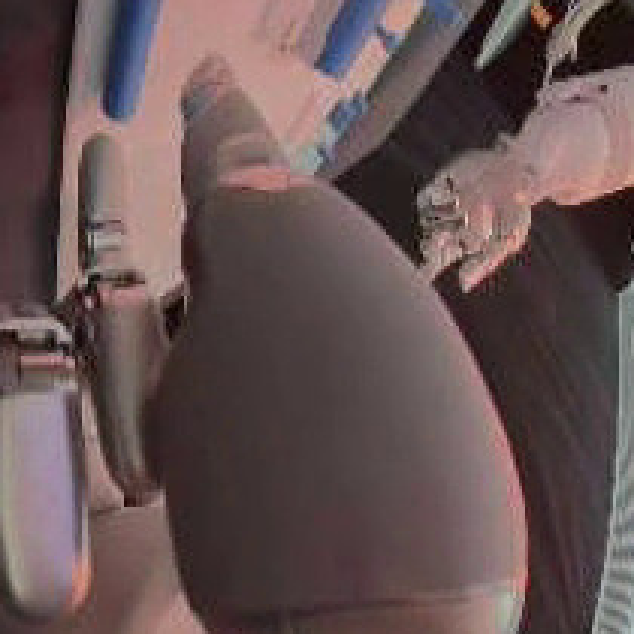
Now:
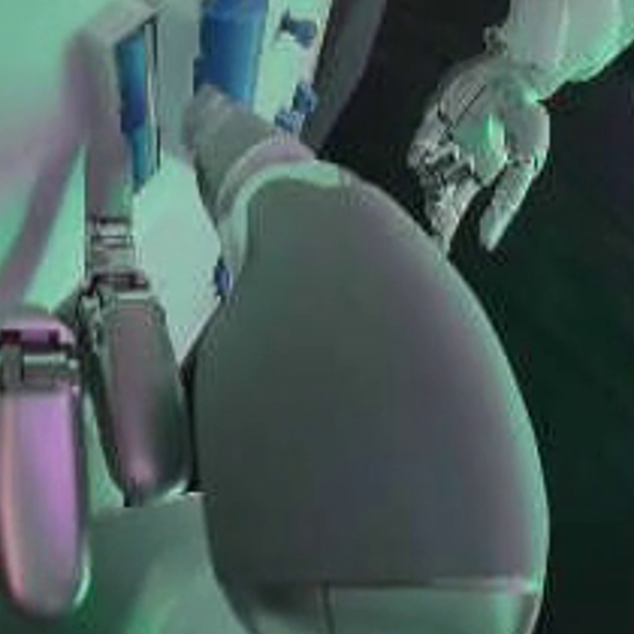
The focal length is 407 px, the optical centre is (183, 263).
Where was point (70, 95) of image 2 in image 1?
out of view
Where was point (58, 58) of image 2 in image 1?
out of view
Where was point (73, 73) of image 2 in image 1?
out of view
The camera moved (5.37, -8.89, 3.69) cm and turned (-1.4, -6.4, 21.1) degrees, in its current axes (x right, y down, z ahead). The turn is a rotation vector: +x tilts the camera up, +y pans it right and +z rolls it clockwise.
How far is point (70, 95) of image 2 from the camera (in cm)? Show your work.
Match in image 1: out of view, so can't triangulate
Depth ≈ 12.2 cm
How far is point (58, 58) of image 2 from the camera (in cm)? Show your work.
Match in image 1: out of view, so can't triangulate
Depth ≈ 11.2 cm
